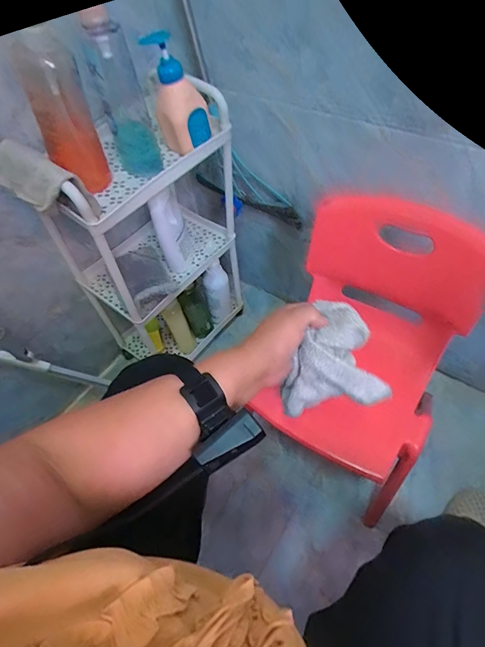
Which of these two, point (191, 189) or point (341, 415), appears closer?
point (341, 415)

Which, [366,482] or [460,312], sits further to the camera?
[366,482]

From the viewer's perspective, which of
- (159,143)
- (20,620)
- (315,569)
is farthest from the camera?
(315,569)

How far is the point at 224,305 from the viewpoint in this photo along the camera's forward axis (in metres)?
0.999

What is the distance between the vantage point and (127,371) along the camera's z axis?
47.9cm

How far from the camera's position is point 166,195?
0.681m

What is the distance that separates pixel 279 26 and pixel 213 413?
62.4 centimetres

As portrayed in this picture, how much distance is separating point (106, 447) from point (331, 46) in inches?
25.77

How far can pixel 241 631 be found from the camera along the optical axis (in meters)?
0.234

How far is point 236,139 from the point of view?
774mm

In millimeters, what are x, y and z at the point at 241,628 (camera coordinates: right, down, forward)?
(-1, 194, 236)

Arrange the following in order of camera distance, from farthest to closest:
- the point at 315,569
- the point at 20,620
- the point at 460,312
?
the point at 315,569, the point at 460,312, the point at 20,620

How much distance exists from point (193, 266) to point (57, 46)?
1.495 feet

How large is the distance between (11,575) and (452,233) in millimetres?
596

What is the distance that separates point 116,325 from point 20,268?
0.926ft

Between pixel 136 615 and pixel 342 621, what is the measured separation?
10.39 inches

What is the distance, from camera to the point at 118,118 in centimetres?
54.5

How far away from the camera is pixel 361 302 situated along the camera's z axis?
0.695 metres

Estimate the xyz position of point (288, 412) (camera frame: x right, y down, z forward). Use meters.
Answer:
(0.059, 0.114, 0.477)

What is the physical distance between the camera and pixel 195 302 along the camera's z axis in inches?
36.11

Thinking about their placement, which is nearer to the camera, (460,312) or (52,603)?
(52,603)

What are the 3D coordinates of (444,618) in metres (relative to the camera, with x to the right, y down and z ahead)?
(0.176, 0.257, 0.324)

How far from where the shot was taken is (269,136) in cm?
75.0
